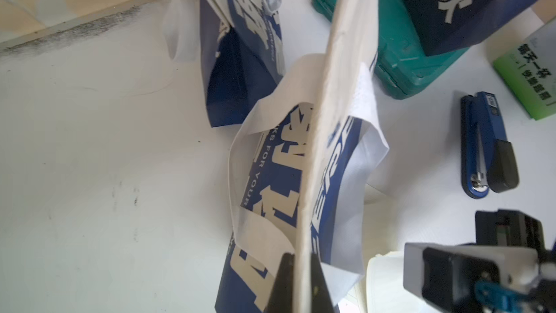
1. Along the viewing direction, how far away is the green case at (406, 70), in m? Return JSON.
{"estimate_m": 0.320}
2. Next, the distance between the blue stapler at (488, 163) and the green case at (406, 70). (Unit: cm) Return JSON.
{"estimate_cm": 16.5}
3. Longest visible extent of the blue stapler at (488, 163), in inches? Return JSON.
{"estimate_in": 6.0}
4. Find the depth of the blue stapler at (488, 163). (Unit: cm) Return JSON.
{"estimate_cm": 30.8}
